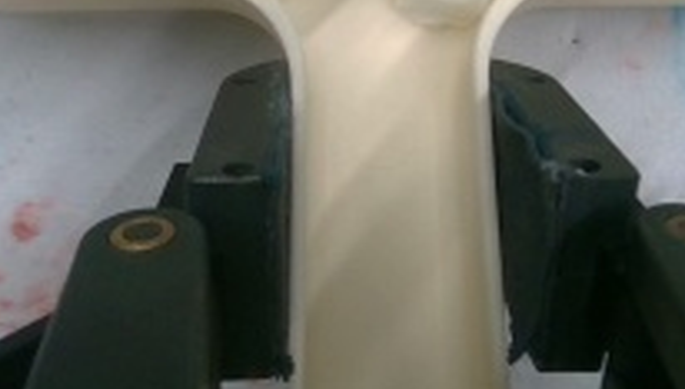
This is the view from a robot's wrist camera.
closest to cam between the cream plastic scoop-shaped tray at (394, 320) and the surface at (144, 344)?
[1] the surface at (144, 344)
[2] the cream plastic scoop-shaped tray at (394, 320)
[1] the surface at (144, 344)
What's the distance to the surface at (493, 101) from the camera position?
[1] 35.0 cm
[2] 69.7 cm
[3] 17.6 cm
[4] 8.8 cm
[4] 8.8 cm
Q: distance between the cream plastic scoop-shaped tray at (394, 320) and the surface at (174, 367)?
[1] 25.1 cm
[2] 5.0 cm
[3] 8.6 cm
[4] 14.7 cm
[2] 5.0 cm
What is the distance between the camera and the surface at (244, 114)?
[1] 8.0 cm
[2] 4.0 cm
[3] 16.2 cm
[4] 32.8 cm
[1] 8.0 cm
